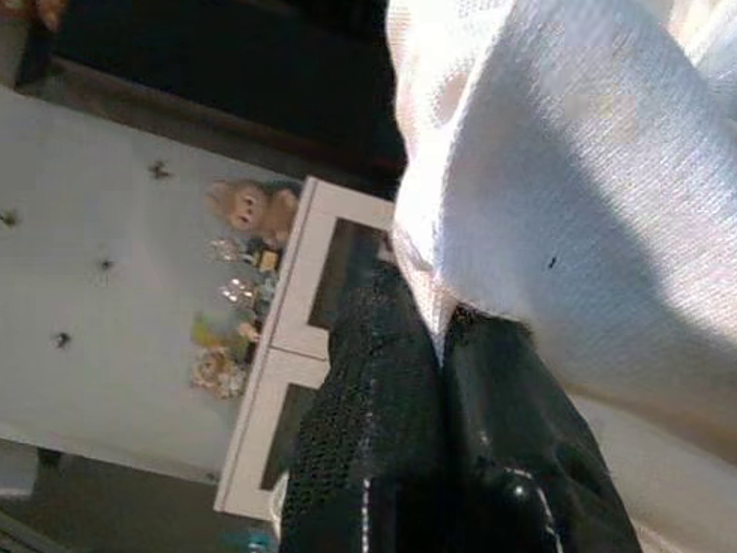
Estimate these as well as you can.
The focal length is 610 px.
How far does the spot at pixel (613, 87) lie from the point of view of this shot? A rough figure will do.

The depth is 7 centimeters.

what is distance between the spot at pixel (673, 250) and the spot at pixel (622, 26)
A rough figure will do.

They're about 3 centimeters apart.

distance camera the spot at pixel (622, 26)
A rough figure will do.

It's about 7 centimeters away.

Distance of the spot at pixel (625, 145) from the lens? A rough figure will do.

Depth: 7 centimeters.

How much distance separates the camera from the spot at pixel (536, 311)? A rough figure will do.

It's about 8 centimeters away.

